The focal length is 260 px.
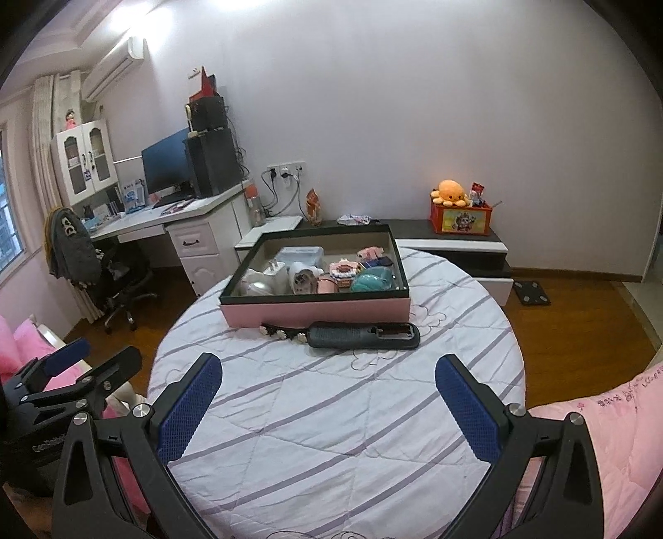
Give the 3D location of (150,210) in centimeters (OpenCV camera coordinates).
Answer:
(-121.8, -50.9, 140.8)

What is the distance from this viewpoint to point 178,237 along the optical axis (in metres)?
1.19

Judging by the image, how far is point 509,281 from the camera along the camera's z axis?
1097 mm

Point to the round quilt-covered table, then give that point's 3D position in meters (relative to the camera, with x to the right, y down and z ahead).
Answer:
[331, 414], at (0.005, 0.140, 0.252)

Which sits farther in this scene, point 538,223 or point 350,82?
point 538,223

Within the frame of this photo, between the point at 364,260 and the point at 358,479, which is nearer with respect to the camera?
the point at 358,479

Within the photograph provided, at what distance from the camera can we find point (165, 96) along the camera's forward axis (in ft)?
3.90

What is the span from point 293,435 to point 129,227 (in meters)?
1.63

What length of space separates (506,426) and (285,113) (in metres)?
1.58

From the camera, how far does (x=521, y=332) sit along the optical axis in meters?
1.08

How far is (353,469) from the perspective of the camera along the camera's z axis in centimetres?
19.4

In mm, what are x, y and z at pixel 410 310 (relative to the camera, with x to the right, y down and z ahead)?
(126, 39, 370)

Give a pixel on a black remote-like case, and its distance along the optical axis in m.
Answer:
[363, 335], 0.326 m

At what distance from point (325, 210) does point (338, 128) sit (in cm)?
51.4

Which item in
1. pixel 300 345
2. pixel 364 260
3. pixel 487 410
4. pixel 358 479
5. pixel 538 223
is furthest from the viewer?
pixel 538 223

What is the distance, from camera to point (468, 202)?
3.823ft

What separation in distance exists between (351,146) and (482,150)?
2.536 feet

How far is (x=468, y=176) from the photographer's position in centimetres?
123.2

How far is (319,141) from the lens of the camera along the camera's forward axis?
1297mm
